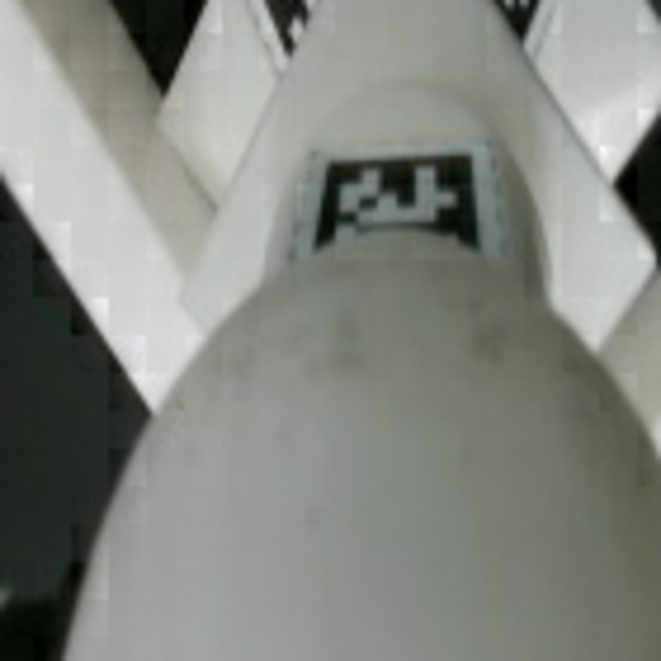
* **range to the point at (120, 280):** 164 millimeters
* **the point at (611, 304) z distance from camera:** 155 millimeters
* **lens-to-point at (191, 35) distance:** 180 millimeters
* **the point at (313, 2) z-depth:** 158 millimeters
* **the point at (101, 210) z-depth:** 160 millimeters
